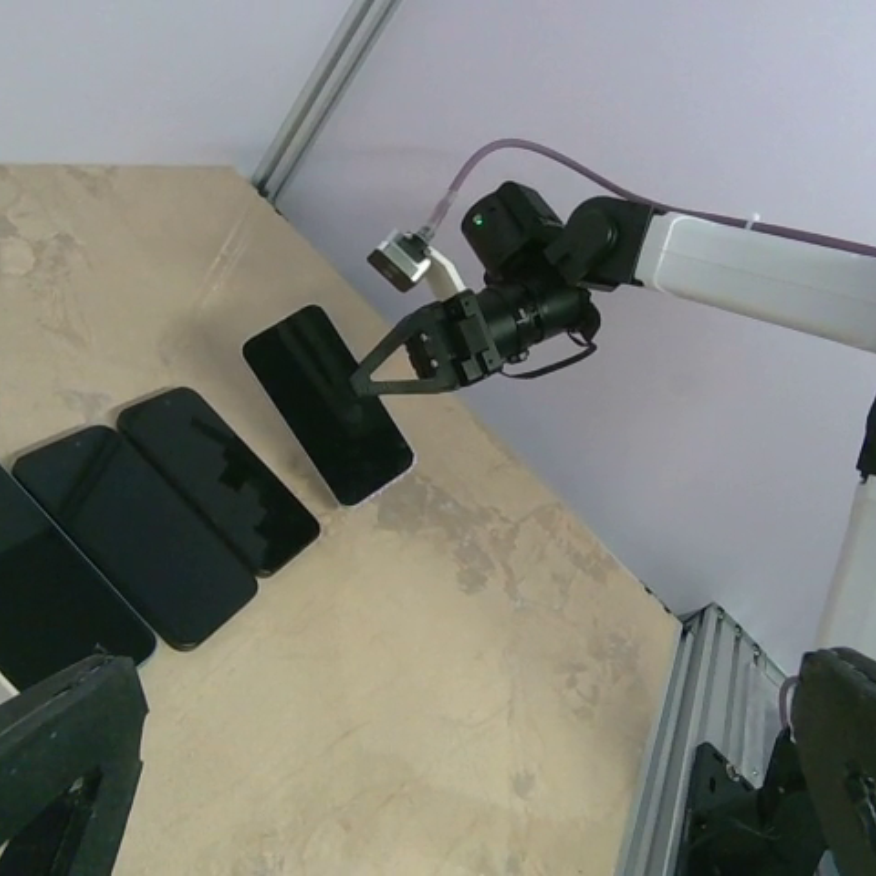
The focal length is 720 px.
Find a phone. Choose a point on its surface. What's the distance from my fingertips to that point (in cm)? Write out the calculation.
Where the fingertips would meet: pixel (466, 692), depth ≈ 9.5 cm
Phone: pixel (302, 364), depth ≈ 51.7 cm
Forward = object depth − fingertip depth = 51.7 − 9.5 = 42.2 cm
Right of the fingertips ≈ -11.4 cm
Down from the fingertips ≈ -8.9 cm
Total distance = √(forward² + right² + down²) = √(42.2² + (-11.4)² + (-8.9)²) = 44.6 cm
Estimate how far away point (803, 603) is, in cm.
78.9
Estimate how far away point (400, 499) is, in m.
0.601
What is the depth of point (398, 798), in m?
0.418
